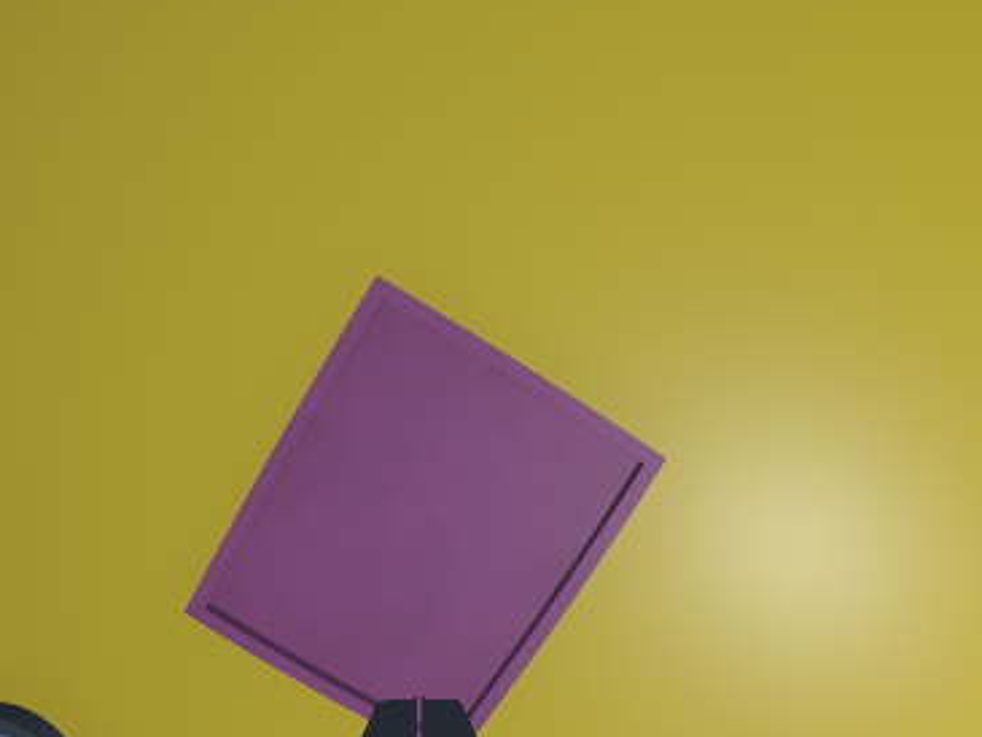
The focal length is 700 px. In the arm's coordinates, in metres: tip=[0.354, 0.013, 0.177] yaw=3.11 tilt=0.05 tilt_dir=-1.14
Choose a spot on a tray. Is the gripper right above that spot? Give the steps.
Tray: at (421, 517)
Going straight down, the gripper lands at: (425, 511)
Gap right in the image ≈ -0.003 m
Gap up in the image ≈ -0.003 m
Image right, in the arm's axes = (cos(yaw), sin(yaw)) = (cos(3.11), sin(3.11)) = (-1.000, 0.032)
Image up, in the arm's axes = (-sin(yaw), cos(yaw)) = (-0.032, -1.000)
Move = gap right × image right + gap up × image up = -0.003 × (-1.000, 0.032) + (-0.003) × (-0.032, -1.000) = (0.003, 0.003) m
Goal = tip + move = (0.354, 0.013) + (0.003, 0.003) = (0.357, 0.016) m
Distance to move = √(0.003² + 0.003²) = 0.004 m
Lined up (within 0.02 m)? 0.004 < 0.02, so yes
